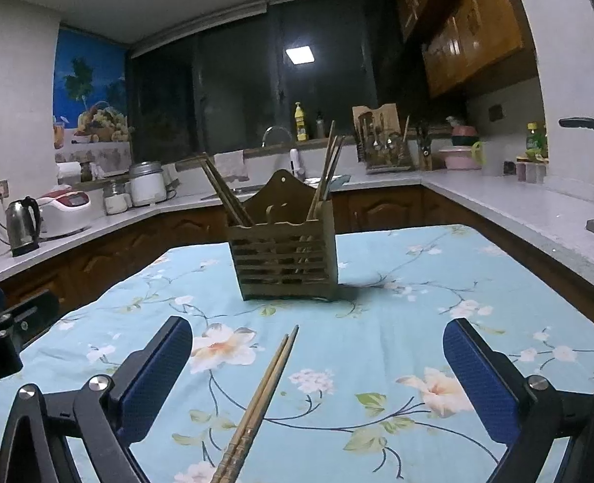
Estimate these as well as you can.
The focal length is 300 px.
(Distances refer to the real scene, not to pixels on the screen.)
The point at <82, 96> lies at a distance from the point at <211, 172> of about two hundred twelve centimetres.
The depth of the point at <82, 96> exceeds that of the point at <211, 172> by one hundred eighteen centimetres.
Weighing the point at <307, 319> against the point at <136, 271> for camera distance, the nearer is the point at <307, 319>.
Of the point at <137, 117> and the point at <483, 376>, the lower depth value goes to the point at <483, 376>.
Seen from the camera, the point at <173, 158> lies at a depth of two hundred twenty-eight centimetres.
